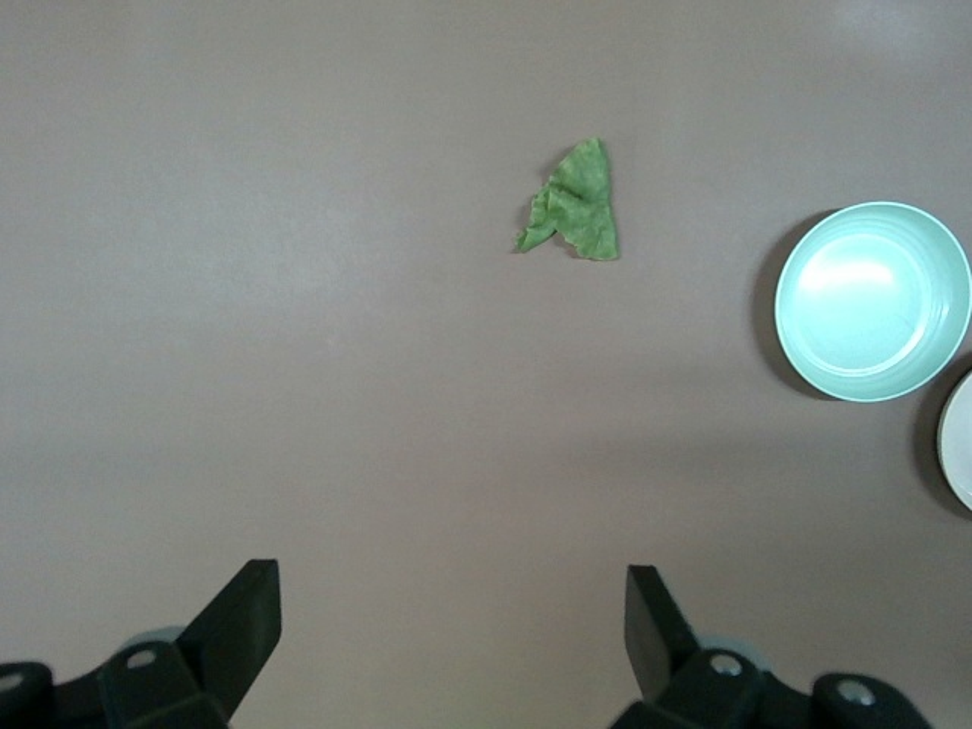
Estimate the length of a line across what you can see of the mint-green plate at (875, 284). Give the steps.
Real size ≈ 19.9 cm
Edge pixels: (873, 202), (873, 401)
Size in the image = 401 - 202 = 199 px
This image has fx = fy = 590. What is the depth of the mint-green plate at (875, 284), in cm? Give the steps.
Depth = focal length × real size / size in the image = 590 × 19.9 / 199 = 59.0 cm
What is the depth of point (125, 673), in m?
0.10
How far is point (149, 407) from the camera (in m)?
0.61
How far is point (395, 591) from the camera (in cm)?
63.8
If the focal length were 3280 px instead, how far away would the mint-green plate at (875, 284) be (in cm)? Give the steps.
Depth = focal length × real size / size in the image = 3280 × 19.9 / 199 = 328.0 cm
